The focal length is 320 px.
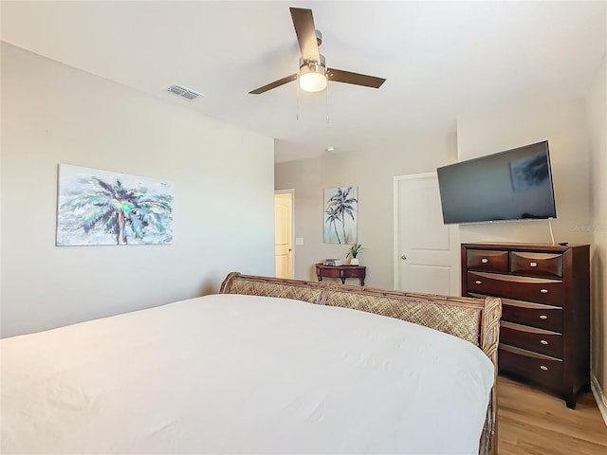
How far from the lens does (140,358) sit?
4.09 feet

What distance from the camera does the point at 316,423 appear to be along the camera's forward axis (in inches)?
33.4

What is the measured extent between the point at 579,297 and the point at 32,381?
10.7ft

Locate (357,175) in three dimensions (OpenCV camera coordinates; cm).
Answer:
(79, -76, 475)

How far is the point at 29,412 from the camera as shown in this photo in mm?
901

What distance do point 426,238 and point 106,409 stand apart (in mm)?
3938

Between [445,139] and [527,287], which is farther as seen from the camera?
[445,139]

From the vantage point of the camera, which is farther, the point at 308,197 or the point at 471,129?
the point at 308,197

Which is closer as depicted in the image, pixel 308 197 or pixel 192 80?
pixel 192 80

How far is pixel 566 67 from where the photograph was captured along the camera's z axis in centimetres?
236

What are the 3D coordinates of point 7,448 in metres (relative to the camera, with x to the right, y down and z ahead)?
(-0.70, 0.52, 0.76)

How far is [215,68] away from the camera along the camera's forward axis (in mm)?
2400

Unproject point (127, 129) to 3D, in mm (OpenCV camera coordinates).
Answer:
(-1494, -834, 2738)

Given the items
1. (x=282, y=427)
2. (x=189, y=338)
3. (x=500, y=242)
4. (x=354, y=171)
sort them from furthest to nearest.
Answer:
1. (x=354, y=171)
2. (x=500, y=242)
3. (x=189, y=338)
4. (x=282, y=427)

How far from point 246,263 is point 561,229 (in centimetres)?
317

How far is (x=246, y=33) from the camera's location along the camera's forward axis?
1.98 metres

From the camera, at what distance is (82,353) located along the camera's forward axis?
1.31m

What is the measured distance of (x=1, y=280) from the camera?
2064 mm

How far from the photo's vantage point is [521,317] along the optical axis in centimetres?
260

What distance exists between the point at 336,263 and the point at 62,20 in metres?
3.78

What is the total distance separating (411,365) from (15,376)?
139cm

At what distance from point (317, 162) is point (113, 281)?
342cm

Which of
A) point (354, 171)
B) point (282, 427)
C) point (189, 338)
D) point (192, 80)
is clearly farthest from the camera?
point (354, 171)
